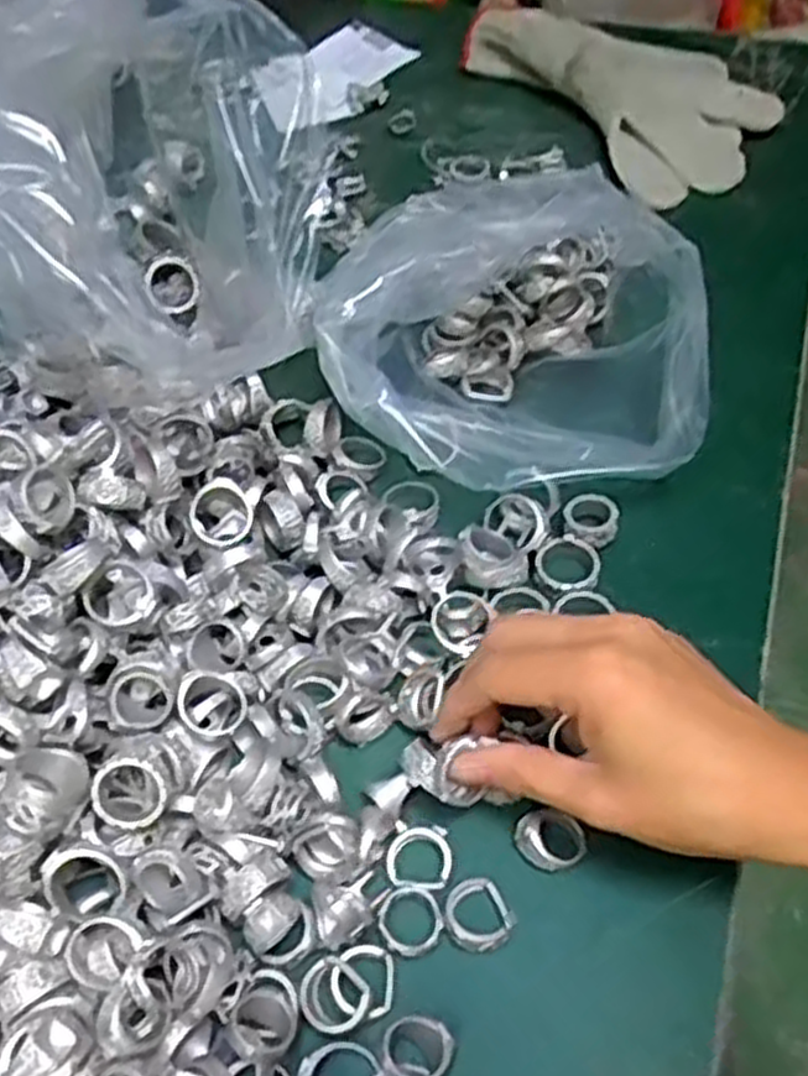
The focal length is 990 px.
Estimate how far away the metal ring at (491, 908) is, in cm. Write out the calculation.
Opposite edges: (478, 877), (478, 953)
True size ≈ 2.7 cm
Apparent size = 953 − 877 = 76 px
Distance = focal length × true size / apparent size = 990 × 2.7 / 76 = 35.2 cm
